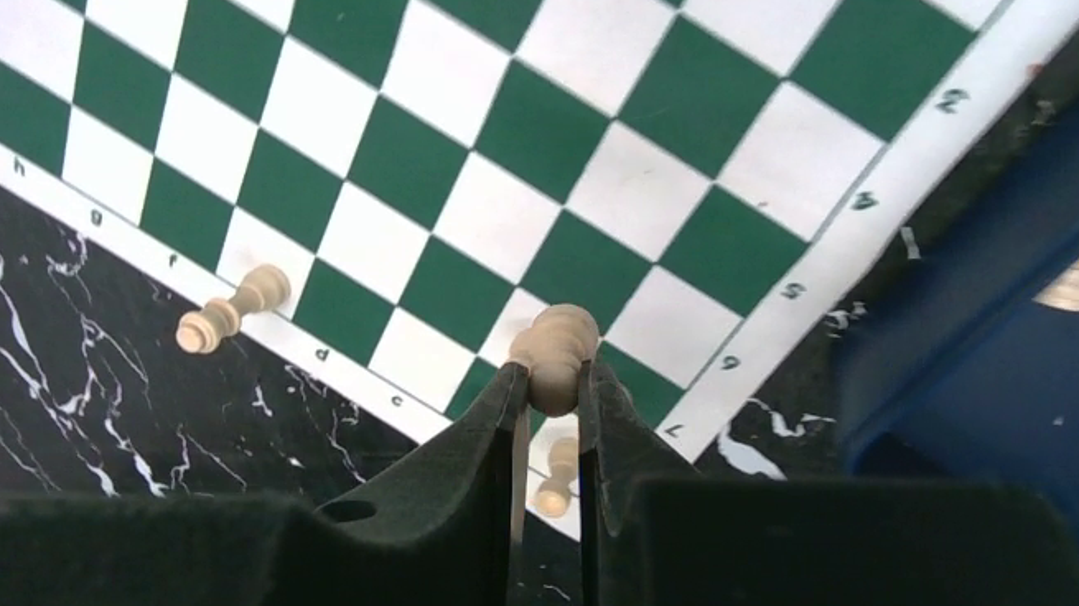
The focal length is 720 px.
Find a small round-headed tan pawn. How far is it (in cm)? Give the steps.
Pixel: (562, 460)
Opposite edges: (546, 516), (573, 436)
Apparent span = √((573 - 546)² + (516 - 436)²) = 84 px
Actual span ≈ 3.4 cm
Distance from the camera = focal length × actual span / apparent span = 720 × 3.4 / 84 = 29.1 cm
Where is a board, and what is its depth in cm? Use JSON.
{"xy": [499, 106], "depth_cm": 23.4}
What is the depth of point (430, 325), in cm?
28.0
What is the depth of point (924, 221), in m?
0.219
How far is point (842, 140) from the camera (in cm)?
21.3
